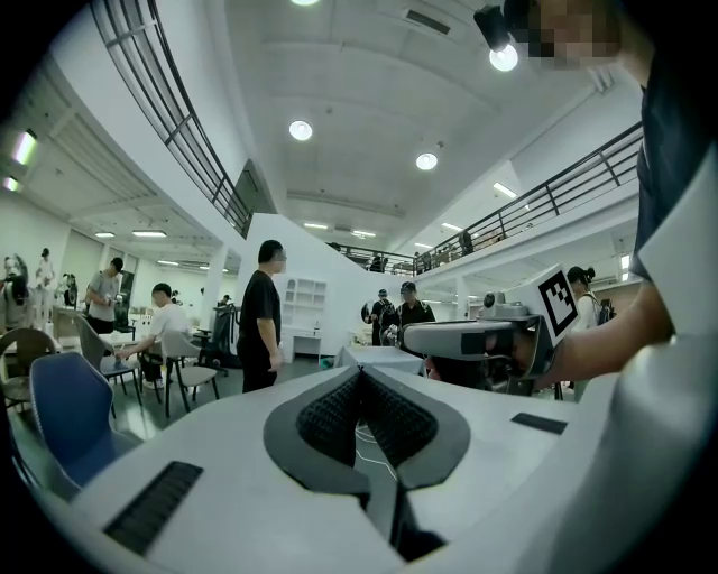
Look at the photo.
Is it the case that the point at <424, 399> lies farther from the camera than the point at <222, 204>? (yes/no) No
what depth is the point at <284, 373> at 3.00 m
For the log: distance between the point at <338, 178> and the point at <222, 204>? 4.51 m
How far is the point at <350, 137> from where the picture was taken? 4.29 m
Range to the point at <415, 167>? 5.19 m
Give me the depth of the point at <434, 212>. 6.51 m
